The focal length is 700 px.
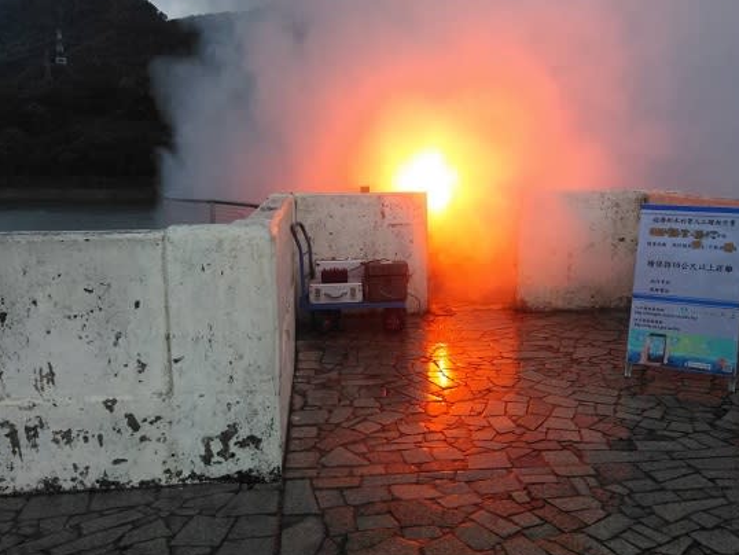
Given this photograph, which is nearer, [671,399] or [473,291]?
[671,399]

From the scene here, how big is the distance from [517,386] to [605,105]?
47.0 ft

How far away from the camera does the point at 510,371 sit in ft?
20.7

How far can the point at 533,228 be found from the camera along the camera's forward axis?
863 centimetres

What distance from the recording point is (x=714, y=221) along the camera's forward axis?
5.55m

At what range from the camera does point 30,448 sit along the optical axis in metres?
4.16

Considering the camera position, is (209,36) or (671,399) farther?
(209,36)

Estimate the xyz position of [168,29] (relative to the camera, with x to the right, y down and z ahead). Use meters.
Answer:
(-16.02, -19.88, 56.91)

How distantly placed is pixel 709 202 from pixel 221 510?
5823 mm

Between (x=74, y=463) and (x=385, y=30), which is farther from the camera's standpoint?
(x=385, y=30)

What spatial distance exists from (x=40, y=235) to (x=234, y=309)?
3.69 ft

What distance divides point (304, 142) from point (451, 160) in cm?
727

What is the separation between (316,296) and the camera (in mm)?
7692

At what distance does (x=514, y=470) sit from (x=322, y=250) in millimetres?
4666

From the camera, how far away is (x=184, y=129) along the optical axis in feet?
96.4

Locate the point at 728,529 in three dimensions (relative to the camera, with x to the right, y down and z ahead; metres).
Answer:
(1.88, 1.32, 3.53)

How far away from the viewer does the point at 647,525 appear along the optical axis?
3613 mm

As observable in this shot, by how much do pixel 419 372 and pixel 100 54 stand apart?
69035mm

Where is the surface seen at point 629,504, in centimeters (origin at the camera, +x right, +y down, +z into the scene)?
(147, 128, 385)

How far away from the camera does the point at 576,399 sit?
5.56 m

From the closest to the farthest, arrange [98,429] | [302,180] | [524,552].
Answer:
1. [524,552]
2. [98,429]
3. [302,180]

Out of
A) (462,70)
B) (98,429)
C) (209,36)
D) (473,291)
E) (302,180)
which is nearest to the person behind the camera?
(98,429)

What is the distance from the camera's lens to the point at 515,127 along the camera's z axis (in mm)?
15644
